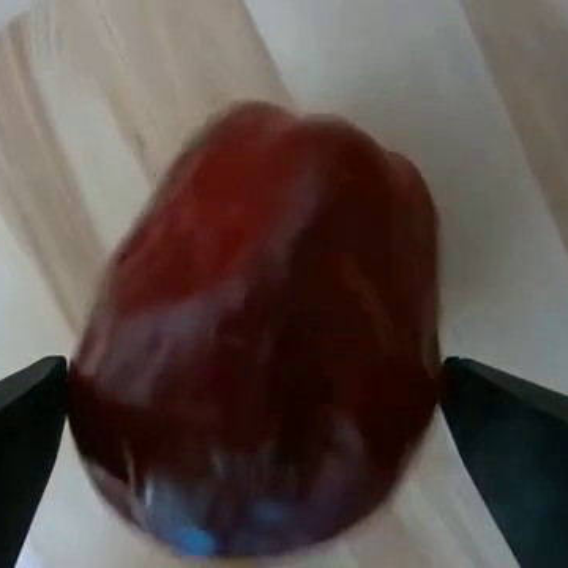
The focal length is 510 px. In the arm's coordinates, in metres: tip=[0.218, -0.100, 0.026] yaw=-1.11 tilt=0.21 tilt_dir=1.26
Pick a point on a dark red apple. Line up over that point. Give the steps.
Dark red apple: pixel (253, 316)
Going straight down, the gripper lands at: (258, 378)
Gap right in the picture ~ 0.000 m
Gap up in the picture ~ 0.021 m
Picture right, in the arm's axes = (cos(yaw), sin(yaw)) = (cos(-1.11), sin(-1.11)) = (0.445, -0.896)
Picture up, in the arm's axes = (-sin(yaw), cos(yaw)) = (0.896, 0.445)
Move = gap right * picture right + gap up * picture up = 0.000 * (0.445, -0.896) + 0.021 * (0.896, 0.445) = (0.019, 0.009) m
Target = tip + move = (0.218, -0.100) + (0.019, 0.009) = (0.237, -0.091) m
Length of the move = sqrt(0.019**2 + 0.009**2) = 0.021 m
Lined up before moving (within 0.02 m)? 0.021 >= 0.02, so no
